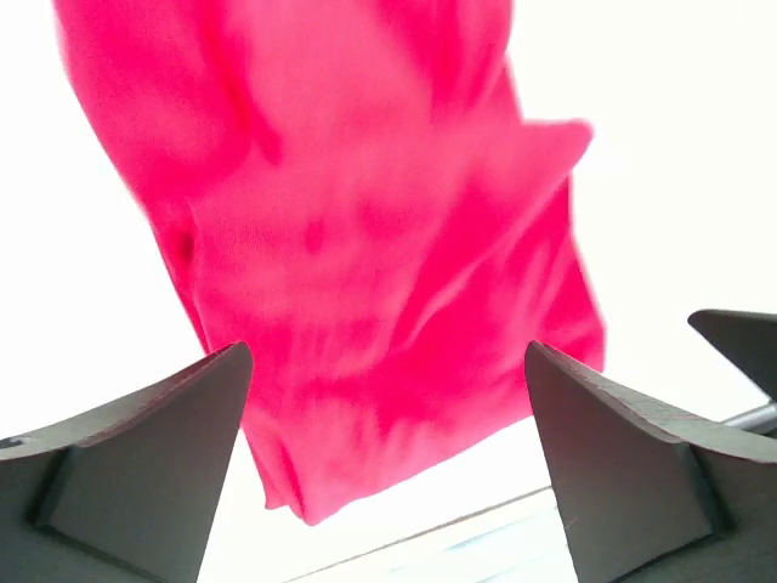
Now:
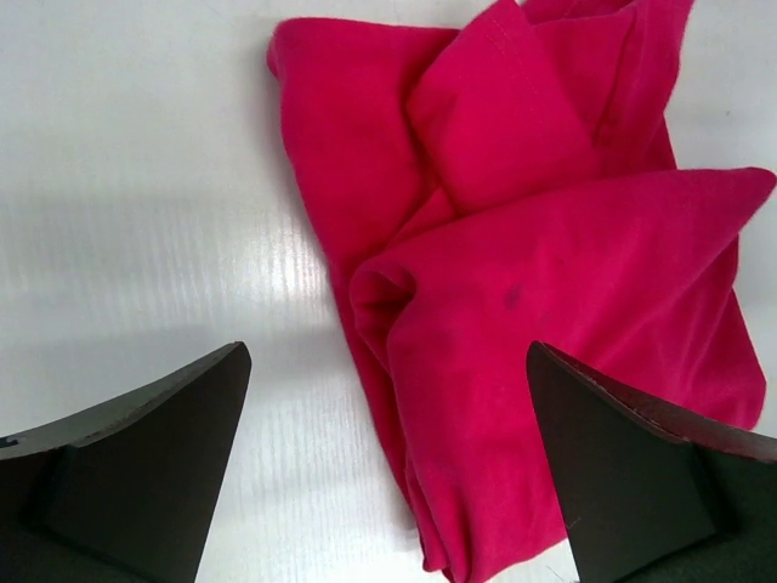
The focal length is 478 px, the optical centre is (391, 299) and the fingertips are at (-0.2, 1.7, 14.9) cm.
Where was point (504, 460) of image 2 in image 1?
[330, 403]
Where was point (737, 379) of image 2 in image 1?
[582, 323]
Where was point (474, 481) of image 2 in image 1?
[291, 423]
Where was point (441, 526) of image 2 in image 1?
[268, 465]
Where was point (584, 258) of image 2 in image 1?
[401, 205]
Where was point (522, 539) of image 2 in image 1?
[359, 477]
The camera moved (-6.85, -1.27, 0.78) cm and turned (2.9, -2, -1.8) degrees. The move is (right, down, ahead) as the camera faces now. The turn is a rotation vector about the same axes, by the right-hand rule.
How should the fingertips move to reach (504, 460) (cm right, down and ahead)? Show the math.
Same point in image 1: (330, 403)
Lens distortion: small
With the camera's turn undone = (330, 403) rotated by (-2.9, 2, 1.8) degrees = (343, 426)
Disparity in x = 343 - 504 = -161 px
Pixels from centre = 343 - 391 = -48 px
Depth = (focal length * move right - pixels from centre * move ahead) / disparity = (478 * (-6.85) - (-48) * 0.78) / (-161) = (-3274.3 - (-37.44)) / (-161) = -3236.86 / (-161) = 20.1 cm
Right of the camera = (x - centre x) * depth / focal length = (504 - 391) * 20.1 / 478 = 4.8 cm
Down from the camera = (y - centre y) * depth / focal length = (460 - 299) * 20.1 / 478 = 6.8 cm
Offset = (right, down, depth) - fingertips = (4.8, 6.8, 20.1) - (-0.2, 1.7, 14.9) = (5.0, 5.1, 5.2) cm
If I closed now, would that point be between the fingertips? no
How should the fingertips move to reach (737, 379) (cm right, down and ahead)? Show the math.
Same point in image 1: (582, 323)
Lens distortion: small
With the camera's turn undone = (582, 323) rotated by (-2.9, 2, 1.8) degrees = (601, 354)
Disparity in x = 601 - 737 = -136 px
Pixels from centre = 601 - 391 = 210 px
Depth = (focal length * move right - pixels from centre * move ahead) / disparity = (478 * (-6.85) - 210 * 0.78) / (-136) = (-3274.3 - 163.8) / (-136) = -3438.1 / (-136) = 25.3 cm
Right of the camera: about 18.6 cm
Down from the camera: about 4.3 cm
Offset = (right, down, depth) - fingertips = (18.6, 4.3, 25.3) - (-0.2, 1.7, 14.9) = (18.8, 2.6, 10.4) cm
If I closed now, would that point be between the fingertips? no
